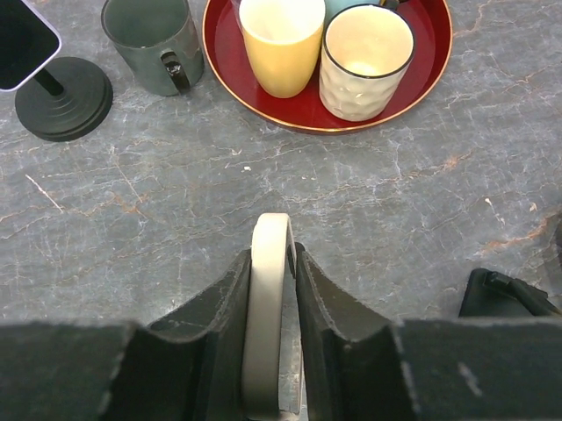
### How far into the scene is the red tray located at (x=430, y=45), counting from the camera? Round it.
Depth: 0.43 metres.

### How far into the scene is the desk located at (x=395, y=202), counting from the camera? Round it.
Depth: 0.37 metres.

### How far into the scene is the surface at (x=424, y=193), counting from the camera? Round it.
Depth: 0.37 metres.

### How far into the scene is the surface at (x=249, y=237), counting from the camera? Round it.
Depth: 0.36 metres.

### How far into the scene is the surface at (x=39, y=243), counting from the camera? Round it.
Depth: 0.37 metres.

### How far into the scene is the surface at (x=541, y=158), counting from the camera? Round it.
Depth: 0.38 metres.

